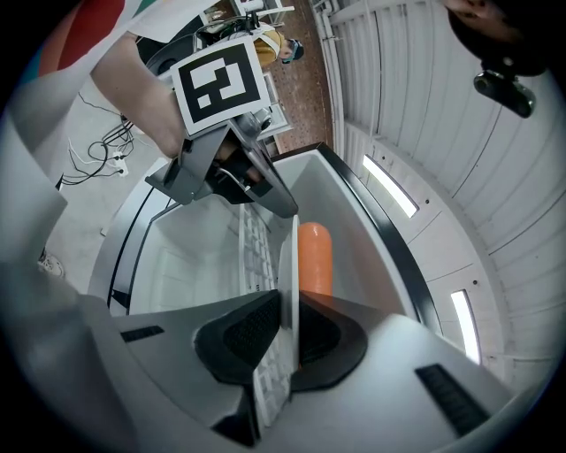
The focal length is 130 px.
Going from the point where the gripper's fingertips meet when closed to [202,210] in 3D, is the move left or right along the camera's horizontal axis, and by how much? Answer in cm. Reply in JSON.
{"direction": "left", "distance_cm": 16.9}

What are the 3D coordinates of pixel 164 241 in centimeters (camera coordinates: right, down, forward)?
(-31.8, 4.1, 27.9)

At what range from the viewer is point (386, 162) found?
68.60 inches

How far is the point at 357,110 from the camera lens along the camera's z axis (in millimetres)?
1794

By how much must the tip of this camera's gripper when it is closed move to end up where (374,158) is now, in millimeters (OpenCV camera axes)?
(1649, -1290, 1903)

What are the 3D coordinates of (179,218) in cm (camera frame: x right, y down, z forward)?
(-24.4, -1.7, 26.0)

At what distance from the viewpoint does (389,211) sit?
2146 mm

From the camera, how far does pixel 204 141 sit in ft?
0.321

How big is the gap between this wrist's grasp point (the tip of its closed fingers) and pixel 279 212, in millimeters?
95

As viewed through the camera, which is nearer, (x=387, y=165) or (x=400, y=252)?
(x=400, y=252)

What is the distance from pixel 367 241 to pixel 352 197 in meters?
0.057

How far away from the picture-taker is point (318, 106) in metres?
2.025

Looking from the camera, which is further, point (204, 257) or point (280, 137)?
point (280, 137)

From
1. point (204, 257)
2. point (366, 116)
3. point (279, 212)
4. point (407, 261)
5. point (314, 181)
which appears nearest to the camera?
point (407, 261)

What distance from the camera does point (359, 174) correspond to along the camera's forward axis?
271.9 centimetres

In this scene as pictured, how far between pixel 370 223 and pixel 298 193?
16.6 cm

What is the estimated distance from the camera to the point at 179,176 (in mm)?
116

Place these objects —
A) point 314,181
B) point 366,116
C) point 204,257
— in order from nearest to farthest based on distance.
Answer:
point 314,181 → point 204,257 → point 366,116

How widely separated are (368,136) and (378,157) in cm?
42.1

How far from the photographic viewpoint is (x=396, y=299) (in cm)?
9.1

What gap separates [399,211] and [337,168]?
252.7 cm

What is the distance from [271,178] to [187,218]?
0.246 meters

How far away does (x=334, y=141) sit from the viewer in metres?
2.443

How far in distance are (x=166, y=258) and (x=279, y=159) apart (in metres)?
0.371

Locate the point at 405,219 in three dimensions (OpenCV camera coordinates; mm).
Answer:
(2006, -109, 1762)

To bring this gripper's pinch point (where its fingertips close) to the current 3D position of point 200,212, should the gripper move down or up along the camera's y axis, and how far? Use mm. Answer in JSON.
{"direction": "up", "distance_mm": 83}

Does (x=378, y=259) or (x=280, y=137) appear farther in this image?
(x=280, y=137)
